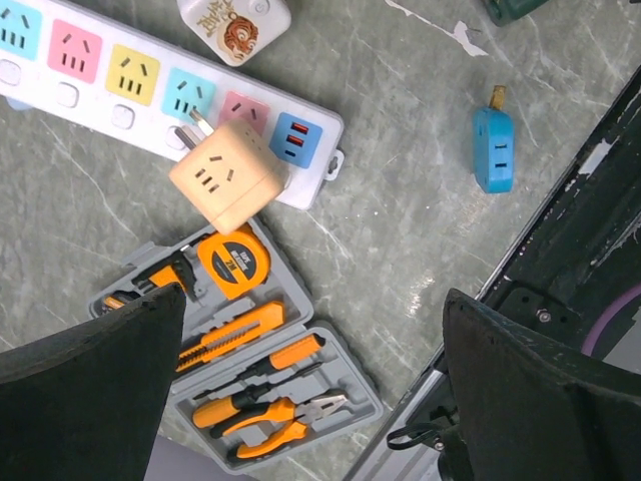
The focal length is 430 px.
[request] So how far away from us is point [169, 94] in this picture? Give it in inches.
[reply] Somewhere near 12.6 in.
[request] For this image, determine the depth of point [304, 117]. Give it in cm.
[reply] I'd estimate 32.5 cm.
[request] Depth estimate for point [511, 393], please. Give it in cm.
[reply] Roughly 9.1 cm.
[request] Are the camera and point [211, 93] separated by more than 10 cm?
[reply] Yep
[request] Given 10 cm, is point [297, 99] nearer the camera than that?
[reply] Nope
